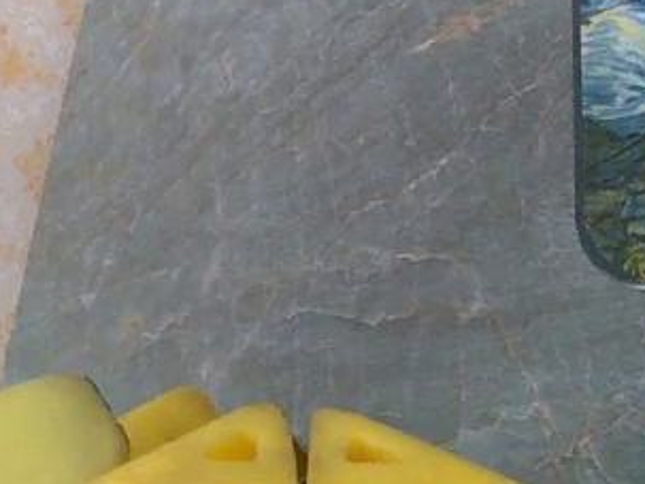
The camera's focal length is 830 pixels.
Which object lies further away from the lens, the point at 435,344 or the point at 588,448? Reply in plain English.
Farther: the point at 435,344
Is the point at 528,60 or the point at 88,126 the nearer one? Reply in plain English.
The point at 528,60, I think.
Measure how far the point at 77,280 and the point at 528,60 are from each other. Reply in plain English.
About 32.8 centimeters.
